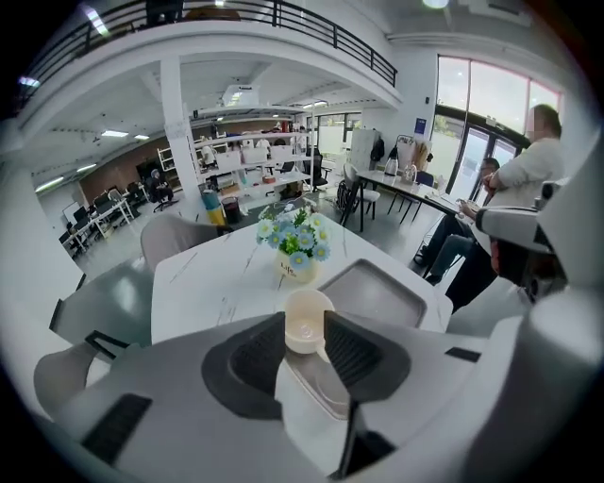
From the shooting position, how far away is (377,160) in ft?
12.709

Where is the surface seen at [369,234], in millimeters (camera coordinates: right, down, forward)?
(916, -107, 1844)

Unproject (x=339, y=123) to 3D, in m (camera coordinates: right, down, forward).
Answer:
(1.432, -4.686, 4.522)

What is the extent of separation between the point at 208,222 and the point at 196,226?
1316 mm

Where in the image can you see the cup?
(307,321)

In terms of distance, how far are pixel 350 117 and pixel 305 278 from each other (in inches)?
250.56

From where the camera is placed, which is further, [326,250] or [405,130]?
[405,130]

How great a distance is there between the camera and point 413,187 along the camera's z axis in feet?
3.885

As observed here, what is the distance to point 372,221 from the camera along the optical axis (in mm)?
2112

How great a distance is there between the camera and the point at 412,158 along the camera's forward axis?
304.2cm

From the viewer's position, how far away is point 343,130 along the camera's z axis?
4568 millimetres

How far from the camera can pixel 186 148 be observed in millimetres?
1226

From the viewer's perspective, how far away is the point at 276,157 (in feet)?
6.964

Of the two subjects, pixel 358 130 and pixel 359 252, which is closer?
pixel 359 252

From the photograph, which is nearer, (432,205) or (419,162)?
(432,205)

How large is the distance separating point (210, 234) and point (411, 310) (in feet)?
3.236

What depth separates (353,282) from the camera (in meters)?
0.343

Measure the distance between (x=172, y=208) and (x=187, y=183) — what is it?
9.285ft
